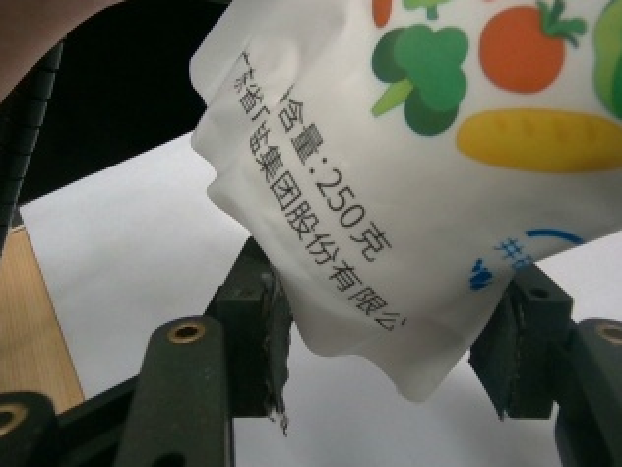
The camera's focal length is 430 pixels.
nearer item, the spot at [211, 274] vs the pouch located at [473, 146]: pouch located at [473, 146]
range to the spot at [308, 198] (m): 0.078
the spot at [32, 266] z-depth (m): 0.295
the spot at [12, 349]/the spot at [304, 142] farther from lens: spot at [12, 349]
